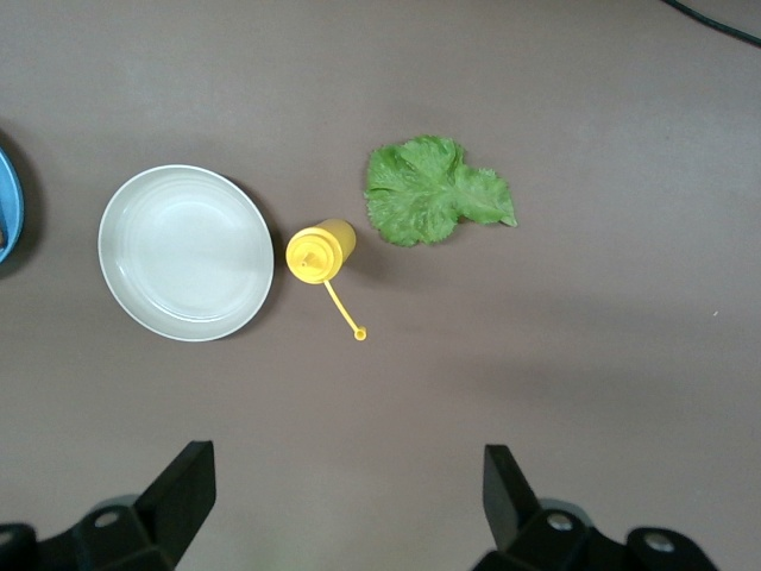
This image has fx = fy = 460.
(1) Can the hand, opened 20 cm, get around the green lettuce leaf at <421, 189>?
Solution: Yes.
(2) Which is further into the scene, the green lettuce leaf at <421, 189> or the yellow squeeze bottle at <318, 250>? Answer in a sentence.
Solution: As for the green lettuce leaf at <421, 189> and the yellow squeeze bottle at <318, 250>, the farther away is the green lettuce leaf.
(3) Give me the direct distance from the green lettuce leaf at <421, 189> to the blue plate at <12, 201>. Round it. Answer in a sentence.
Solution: The distance of the green lettuce leaf at <421, 189> from the blue plate at <12, 201> is about 46 cm.
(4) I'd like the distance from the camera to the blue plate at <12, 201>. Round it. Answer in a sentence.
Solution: The camera is separated from the blue plate at <12, 201> by 52 cm.
